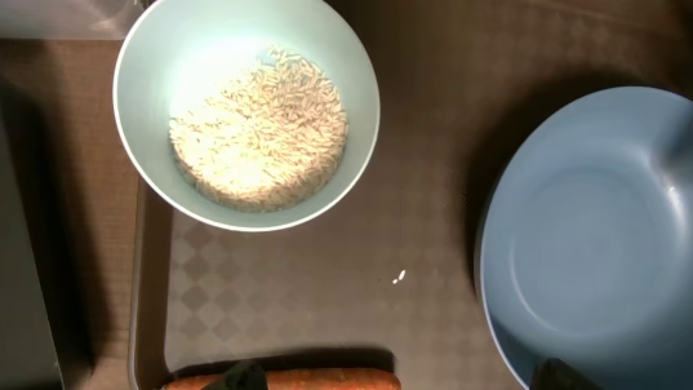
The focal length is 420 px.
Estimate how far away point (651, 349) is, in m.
0.286
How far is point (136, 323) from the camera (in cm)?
22.1
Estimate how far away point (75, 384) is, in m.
0.208
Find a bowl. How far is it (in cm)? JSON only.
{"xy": [196, 39], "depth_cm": 21.2}
